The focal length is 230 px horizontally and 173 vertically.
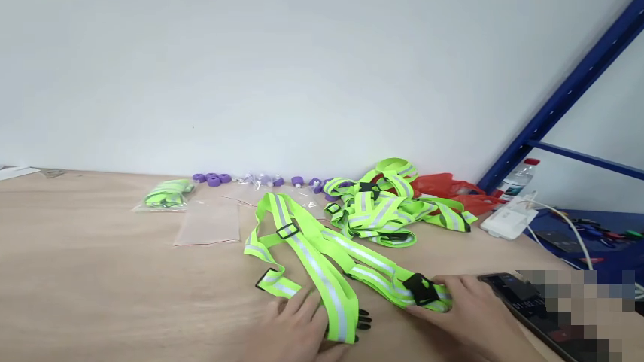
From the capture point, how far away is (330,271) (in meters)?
0.399

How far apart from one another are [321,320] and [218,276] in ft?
0.640

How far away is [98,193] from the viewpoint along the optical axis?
533 mm

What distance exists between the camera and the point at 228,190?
25.30 inches

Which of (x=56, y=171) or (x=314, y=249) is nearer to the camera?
(x=314, y=249)

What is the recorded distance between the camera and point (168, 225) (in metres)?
0.459

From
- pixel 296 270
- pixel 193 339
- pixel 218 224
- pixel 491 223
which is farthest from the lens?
pixel 491 223

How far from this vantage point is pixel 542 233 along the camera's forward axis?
2.527 ft

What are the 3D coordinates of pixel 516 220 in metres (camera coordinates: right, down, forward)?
(0.462, 0.134, 0.641)

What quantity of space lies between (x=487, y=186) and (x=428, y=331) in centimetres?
67.8

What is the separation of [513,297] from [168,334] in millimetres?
570

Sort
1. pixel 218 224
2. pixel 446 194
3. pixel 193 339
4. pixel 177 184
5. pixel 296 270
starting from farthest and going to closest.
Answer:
pixel 446 194, pixel 177 184, pixel 218 224, pixel 296 270, pixel 193 339

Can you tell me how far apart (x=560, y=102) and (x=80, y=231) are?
1.174m

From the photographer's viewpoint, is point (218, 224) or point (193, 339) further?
point (218, 224)

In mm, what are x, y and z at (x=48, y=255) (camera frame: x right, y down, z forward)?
(-496, 178, 337)

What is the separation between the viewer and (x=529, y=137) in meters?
0.746

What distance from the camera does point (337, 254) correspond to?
0.451 meters

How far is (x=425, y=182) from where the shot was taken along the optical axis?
2.517 ft

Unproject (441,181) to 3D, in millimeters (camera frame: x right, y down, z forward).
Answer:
(360, 7, 795)

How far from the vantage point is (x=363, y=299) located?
38.2 cm

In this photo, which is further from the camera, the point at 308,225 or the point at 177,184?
the point at 177,184

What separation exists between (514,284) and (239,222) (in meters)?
0.564

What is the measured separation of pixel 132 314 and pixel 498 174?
1.018 metres
